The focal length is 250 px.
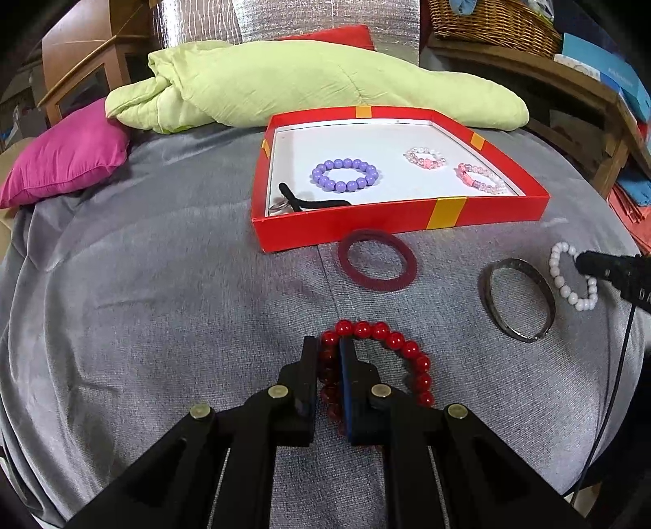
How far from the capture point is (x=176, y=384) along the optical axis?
0.115 m

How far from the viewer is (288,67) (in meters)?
0.278

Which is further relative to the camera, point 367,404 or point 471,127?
point 471,127

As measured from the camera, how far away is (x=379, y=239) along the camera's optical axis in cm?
16.7

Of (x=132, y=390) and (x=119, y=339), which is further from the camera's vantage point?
(x=119, y=339)

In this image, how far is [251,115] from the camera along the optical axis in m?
0.326

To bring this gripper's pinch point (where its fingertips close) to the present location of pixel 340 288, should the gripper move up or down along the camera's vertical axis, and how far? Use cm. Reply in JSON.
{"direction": "up", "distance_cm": 2.9}

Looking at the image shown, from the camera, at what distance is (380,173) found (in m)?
0.221

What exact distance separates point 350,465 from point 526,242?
209 mm

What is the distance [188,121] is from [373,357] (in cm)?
45.6

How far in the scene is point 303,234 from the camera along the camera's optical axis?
16.4cm

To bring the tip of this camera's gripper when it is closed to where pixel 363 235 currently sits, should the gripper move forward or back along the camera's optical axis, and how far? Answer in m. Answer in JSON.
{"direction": "forward", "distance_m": 0.035}

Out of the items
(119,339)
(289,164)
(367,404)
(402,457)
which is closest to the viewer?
(402,457)

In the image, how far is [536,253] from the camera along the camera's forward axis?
0.500ft

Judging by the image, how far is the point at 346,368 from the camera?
0.088 metres

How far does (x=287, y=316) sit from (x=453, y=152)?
0.282 m

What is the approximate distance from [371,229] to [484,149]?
0.224 m

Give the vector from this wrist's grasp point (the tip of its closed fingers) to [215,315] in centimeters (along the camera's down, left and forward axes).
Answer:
(-1.3, 6.7, 1.1)

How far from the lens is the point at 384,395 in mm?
70

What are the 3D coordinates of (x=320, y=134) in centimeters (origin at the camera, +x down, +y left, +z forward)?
(-19.8, 0.7, 30.2)

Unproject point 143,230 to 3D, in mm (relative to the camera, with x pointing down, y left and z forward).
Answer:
(-51, 192, 210)

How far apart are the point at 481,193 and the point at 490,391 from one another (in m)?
0.184

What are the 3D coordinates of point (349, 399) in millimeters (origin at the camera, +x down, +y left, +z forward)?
(38, -8, 73)

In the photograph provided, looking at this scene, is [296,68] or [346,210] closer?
[346,210]

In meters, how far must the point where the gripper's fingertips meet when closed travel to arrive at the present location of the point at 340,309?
0.022

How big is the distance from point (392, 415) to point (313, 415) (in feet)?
0.078

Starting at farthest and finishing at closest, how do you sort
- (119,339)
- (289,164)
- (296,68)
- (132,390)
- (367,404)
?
(296,68) → (289,164) → (119,339) → (132,390) → (367,404)
